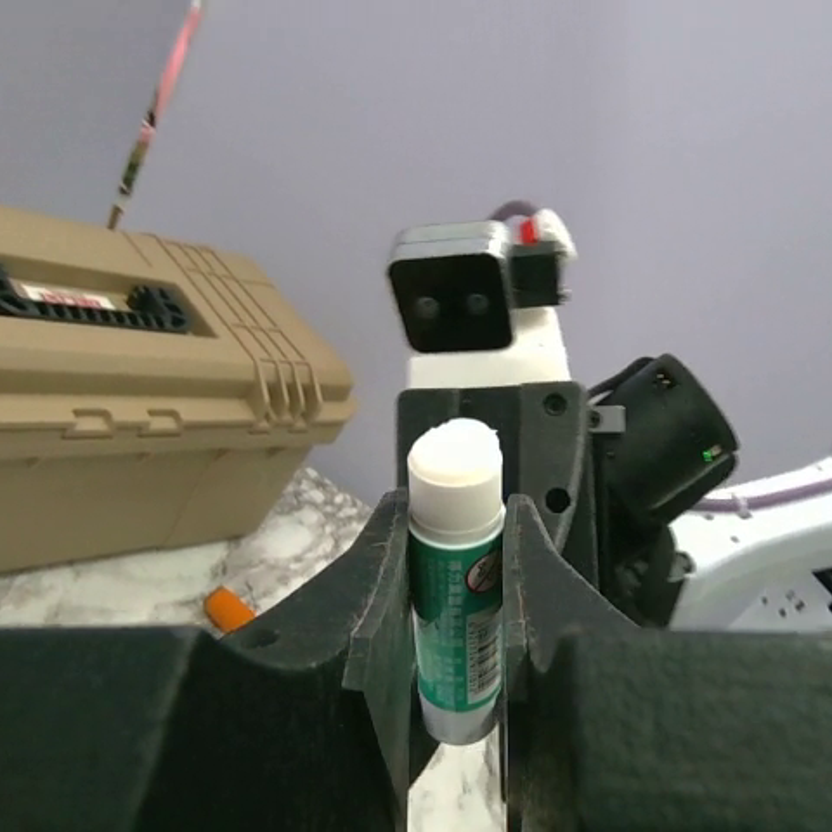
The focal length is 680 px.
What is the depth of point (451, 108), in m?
0.725
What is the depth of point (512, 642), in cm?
7.3
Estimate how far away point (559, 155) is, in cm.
71.9
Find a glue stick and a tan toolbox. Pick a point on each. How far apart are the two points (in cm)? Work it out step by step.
Glue stick: pixel (456, 489), depth ≈ 11.9 cm
Tan toolbox: pixel (136, 394), depth ≈ 46.7 cm
Difference across the image ≈ 24.4 cm
Depth difference = 46.7 − 11.9 = 34.8 cm
Total distance = √(difference across the image² + depth difference²) = √(24.4² + 34.8²) = 42.5 cm
